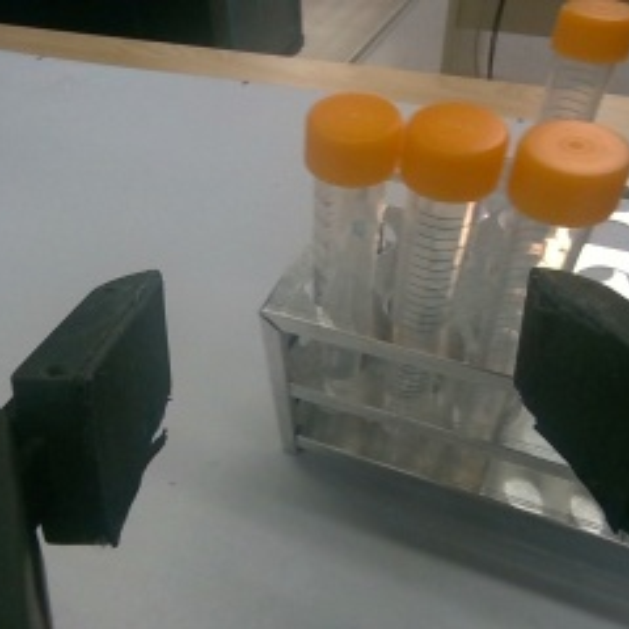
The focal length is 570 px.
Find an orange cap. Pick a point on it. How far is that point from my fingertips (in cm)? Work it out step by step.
Where the fingertips would meet: at (348, 347), depth ≈ 11.2 cm
Orange cap: at (572, 163), depth ≈ 10.3 cm
Forward = object depth - fingertip depth = 10.3 - 11.2 = -0.9 cm
Right of the fingertips ≈ 4.0 cm
Down from the fingertips ≈ -3.4 cm
Total distance = √(forward² + right² + down²) = √((-0.9)² + 4.0² + (-3.4)²) = 5.3 cm
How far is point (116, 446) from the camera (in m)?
0.078
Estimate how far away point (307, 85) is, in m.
0.466
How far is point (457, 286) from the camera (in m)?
0.141
